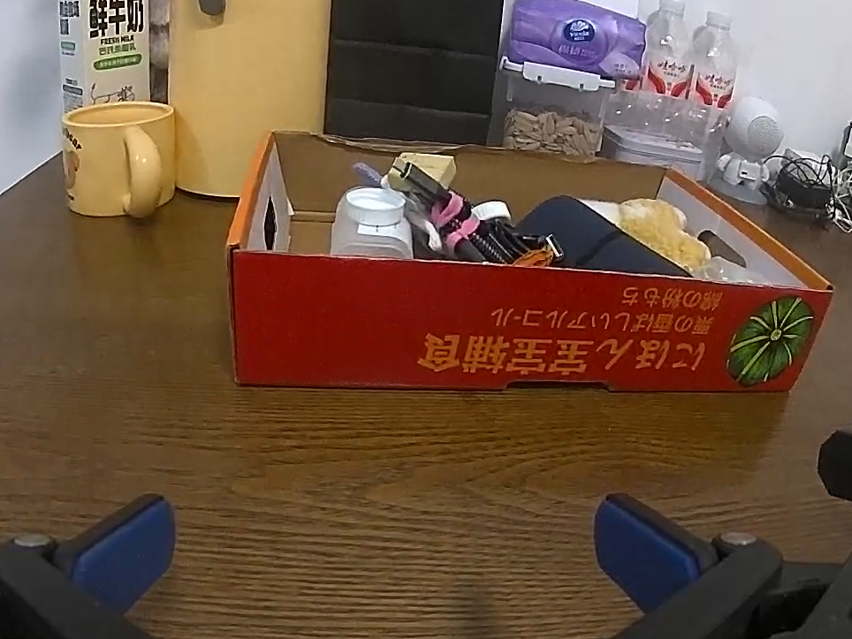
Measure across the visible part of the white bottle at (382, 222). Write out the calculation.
Actual size: about 3.8 cm
Opposite edges: (334, 220), (409, 224)
Size in the image = sqrt((409 - 334)^2 + (224 - 220)^2) = 75 px
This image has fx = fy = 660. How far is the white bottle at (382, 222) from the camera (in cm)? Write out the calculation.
Distance from the camera = focal length * actual size / size in the image = 660 * 3.8 / 75 = 33.4 cm
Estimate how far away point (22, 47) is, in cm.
68.1
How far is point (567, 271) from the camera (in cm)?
28.7
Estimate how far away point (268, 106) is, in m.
0.505
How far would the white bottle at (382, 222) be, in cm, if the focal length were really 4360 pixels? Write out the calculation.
Distance from the camera = focal length * actual size / size in the image = 4360 * 3.8 / 75 = 220.9 cm
